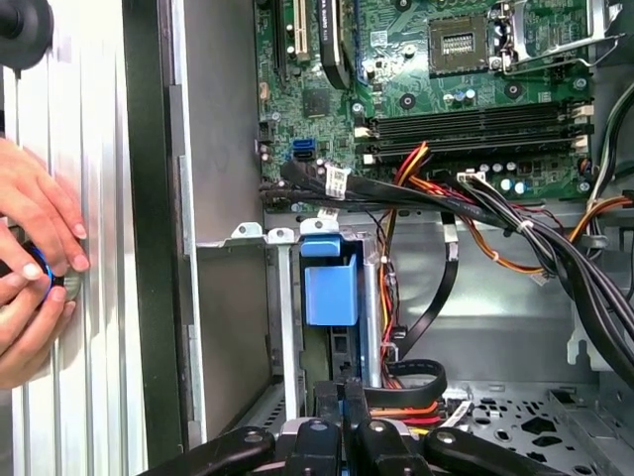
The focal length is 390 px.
Quick sanity check: the spot at [266, 397] more than 0.6 m out from the camera? Return JSON.
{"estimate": false}
The spot at [581, 193] nearer to the lens than the spot at [145, 68]? Return JSON.
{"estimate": false}
Estimate how far from the lens the spot at [221, 186] is. Use m. No need to be exact. Return JSON.
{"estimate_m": 0.25}
Is the spot at [517, 166] or is the spot at [181, 151] the farther one from the camera? Return JSON.
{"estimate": "spot at [517, 166]"}
